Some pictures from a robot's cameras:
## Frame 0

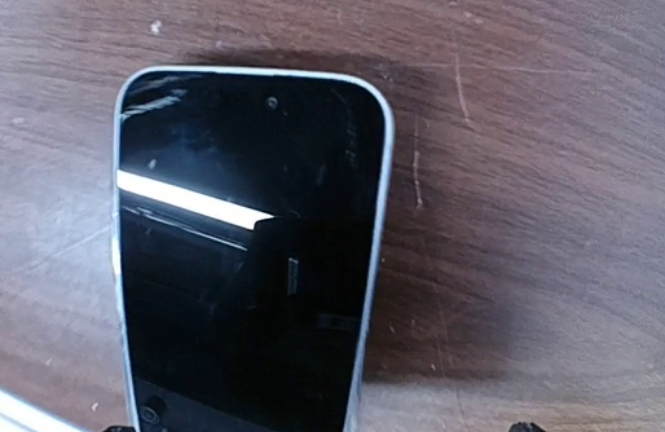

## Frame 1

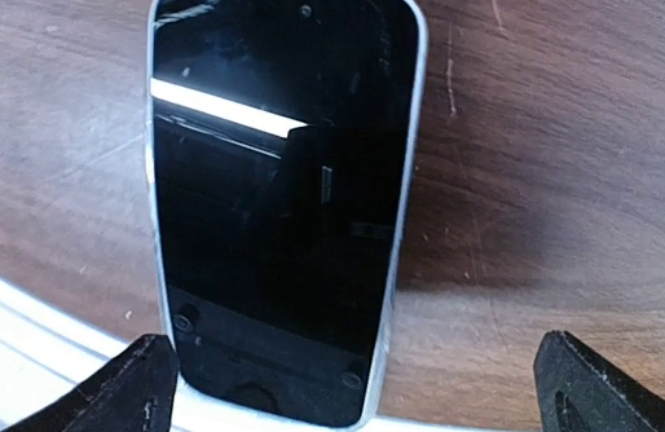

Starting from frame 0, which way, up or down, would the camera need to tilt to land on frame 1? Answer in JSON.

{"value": "down"}

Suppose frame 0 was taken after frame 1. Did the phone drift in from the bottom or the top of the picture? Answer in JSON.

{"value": "the top"}

